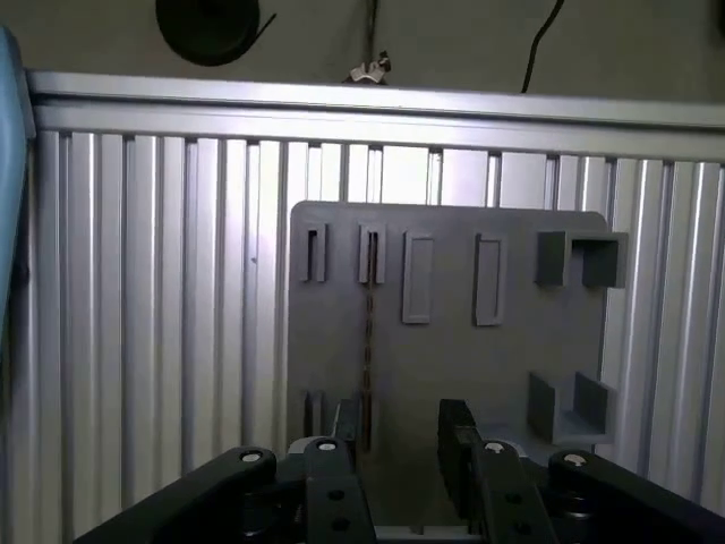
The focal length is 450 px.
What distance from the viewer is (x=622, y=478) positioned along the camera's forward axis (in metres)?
0.100

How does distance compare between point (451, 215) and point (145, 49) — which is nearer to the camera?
point (451, 215)

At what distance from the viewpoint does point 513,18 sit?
1.058 meters

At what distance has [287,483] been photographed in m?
0.104

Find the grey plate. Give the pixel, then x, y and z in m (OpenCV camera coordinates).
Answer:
(454, 363), at (0.060, 0.057, 0.294)

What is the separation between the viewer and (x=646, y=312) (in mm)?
304

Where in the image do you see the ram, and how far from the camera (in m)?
(367, 323), 0.286 m

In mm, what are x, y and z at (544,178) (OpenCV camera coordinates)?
(119, -65, 294)

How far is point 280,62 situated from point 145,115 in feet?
2.859

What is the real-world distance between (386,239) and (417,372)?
8.9 centimetres

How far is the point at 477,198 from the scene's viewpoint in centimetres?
29.3

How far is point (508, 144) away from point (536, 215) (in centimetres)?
5.0

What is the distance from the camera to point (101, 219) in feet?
0.938

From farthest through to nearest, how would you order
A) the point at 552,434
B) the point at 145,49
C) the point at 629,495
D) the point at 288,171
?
1. the point at 145,49
2. the point at 288,171
3. the point at 552,434
4. the point at 629,495

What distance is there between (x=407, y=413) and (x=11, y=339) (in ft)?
0.864

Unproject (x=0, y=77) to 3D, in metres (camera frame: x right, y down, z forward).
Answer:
(-0.201, -0.111, 0.246)

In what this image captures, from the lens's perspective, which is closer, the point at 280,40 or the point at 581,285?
the point at 581,285

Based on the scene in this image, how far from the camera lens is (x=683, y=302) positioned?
304mm

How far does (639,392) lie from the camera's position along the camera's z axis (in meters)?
0.307
